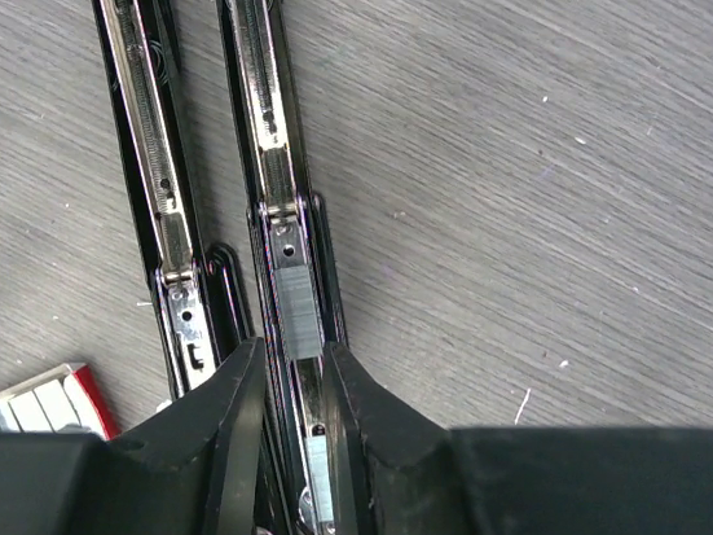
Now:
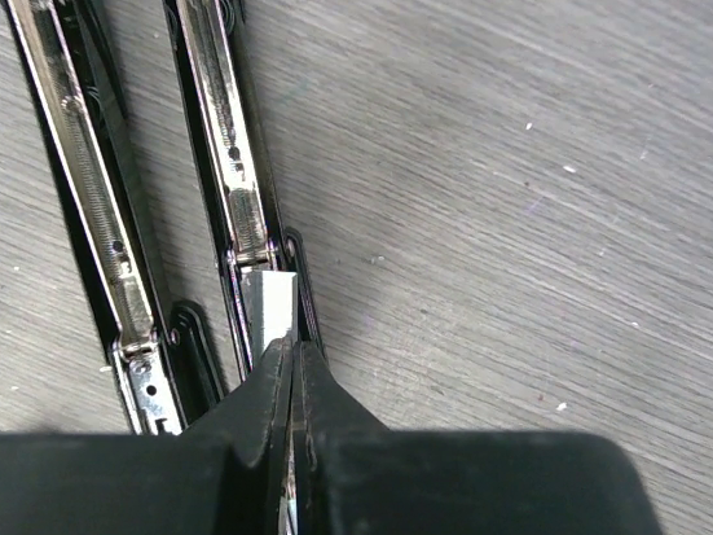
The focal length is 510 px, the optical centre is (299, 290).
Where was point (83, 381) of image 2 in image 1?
[119, 314]
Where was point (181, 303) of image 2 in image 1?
[217, 244]
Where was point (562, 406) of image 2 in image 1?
[564, 363]
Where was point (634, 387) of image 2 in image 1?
[632, 349]
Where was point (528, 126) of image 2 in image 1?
[544, 99]
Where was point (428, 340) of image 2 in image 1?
[443, 293]
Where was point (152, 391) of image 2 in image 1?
[187, 317]
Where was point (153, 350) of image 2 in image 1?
[192, 278]
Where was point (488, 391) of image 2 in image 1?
[495, 345]
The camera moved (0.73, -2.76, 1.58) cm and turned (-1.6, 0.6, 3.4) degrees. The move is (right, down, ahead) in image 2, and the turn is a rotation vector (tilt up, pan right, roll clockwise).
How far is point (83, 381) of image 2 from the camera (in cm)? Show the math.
Match in image 1: (119, 314)
Lens distortion: small
With the camera's turn undone = (119, 314) rotated by (1.6, -0.6, -3.4) degrees = (115, 311)
Disparity in y = 311 − 381 = -70 px
Pixels from centre = 311 − 290 = 21 px
Depth = (focal length × move down − pixels from centre × move ahead) / disparity = (510 × (-2.76) − 21 × 1.58) / (-70) = (-1407.6 − 33.18) / (-70) = -1440.78 / (-70) = 20.6 cm
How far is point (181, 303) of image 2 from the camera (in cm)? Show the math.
Match in image 1: (217, 244)
Lens distortion: small
With the camera's turn undone = (217, 244) rotated by (1.6, -0.6, -3.4) degrees = (208, 235)
Disparity in y = 235 − 303 = -68 px
Pixels from centre = 235 − 290 = -55 px
Depth = (focal length × move down − pixels from centre × move ahead) / disparity = (510 × (-2.76) − (-55) × 1.58) / (-68) = (-1407.6 − (-86.9)) / (-68) = -1320.7 / (-68) = 19.4 cm
